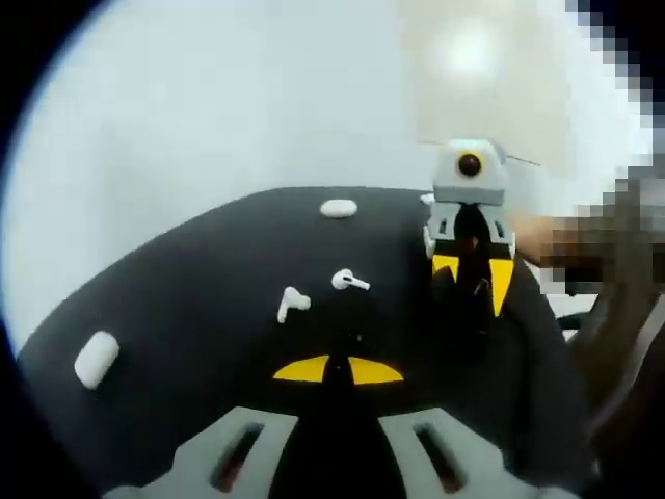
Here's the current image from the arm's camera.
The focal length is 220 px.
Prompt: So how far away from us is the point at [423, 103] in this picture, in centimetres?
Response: 48.3 centimetres

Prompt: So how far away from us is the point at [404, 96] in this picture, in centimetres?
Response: 48.8 centimetres

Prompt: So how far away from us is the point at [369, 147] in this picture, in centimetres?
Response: 59.5 centimetres

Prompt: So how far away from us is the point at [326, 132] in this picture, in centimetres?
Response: 60.6 centimetres

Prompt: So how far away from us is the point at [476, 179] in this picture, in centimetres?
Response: 16.9 centimetres

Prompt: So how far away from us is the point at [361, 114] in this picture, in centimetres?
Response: 55.2 centimetres

